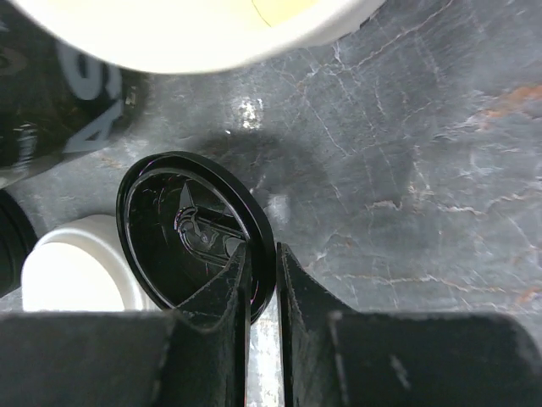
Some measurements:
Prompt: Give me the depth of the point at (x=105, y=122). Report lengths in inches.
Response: It's about 6.0 inches away.

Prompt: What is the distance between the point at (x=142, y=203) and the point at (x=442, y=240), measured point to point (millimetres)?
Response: ~146 millimetres

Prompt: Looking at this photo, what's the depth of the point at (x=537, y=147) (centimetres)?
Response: 13.0 centimetres or so.

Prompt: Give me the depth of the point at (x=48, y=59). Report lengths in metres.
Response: About 0.114 metres from the camera.

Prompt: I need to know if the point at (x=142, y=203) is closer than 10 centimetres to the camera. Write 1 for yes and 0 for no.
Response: 0

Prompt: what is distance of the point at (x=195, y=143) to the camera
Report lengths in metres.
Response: 0.177 metres, roughly.

